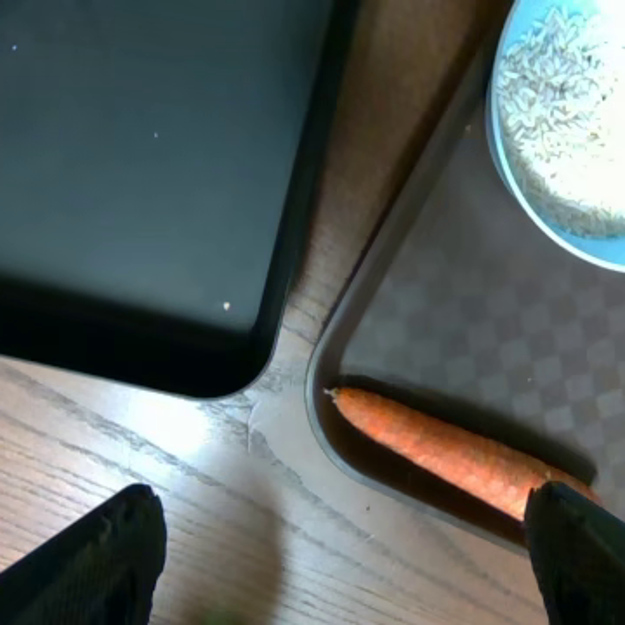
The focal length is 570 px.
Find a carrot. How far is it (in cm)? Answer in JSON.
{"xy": [485, 467], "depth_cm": 23.5}
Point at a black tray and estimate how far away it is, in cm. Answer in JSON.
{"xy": [49, 216], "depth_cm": 22.4}
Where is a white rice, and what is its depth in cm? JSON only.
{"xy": [605, 176], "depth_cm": 21.4}
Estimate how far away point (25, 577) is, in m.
0.064
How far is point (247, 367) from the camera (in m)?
0.220
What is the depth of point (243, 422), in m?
0.251
